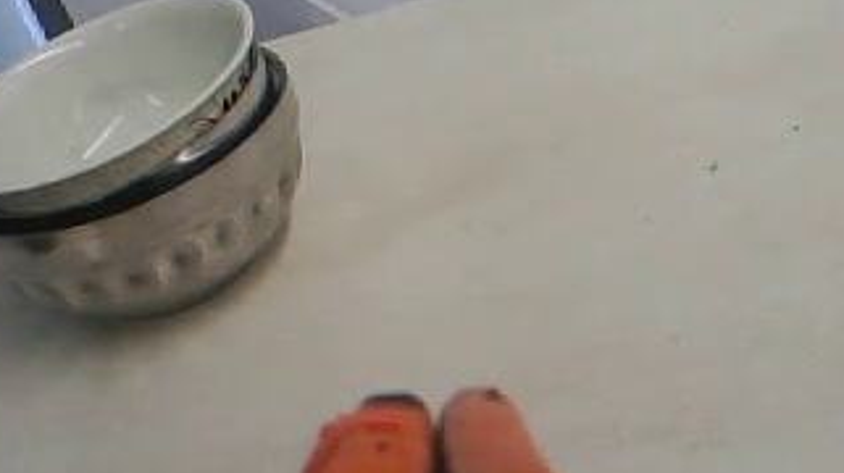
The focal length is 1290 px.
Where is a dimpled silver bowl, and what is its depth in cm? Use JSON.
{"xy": [148, 258], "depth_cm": 46.2}
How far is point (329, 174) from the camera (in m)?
0.569
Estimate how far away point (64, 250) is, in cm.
45.5
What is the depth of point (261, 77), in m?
0.491
